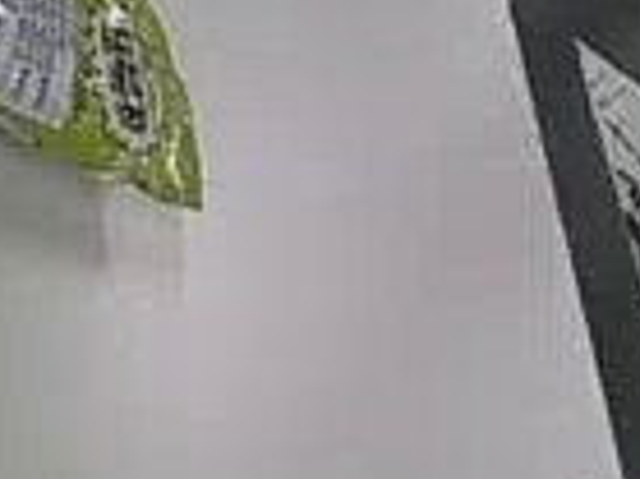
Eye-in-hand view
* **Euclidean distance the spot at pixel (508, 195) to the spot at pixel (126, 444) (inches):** 12.8
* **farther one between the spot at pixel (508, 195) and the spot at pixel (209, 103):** spot at pixel (508, 195)
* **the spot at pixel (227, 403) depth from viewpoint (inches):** 14.2
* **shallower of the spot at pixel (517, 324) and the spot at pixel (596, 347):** spot at pixel (517, 324)
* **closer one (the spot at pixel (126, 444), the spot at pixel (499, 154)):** spot at pixel (126, 444)
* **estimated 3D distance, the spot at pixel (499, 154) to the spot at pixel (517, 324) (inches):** 4.6
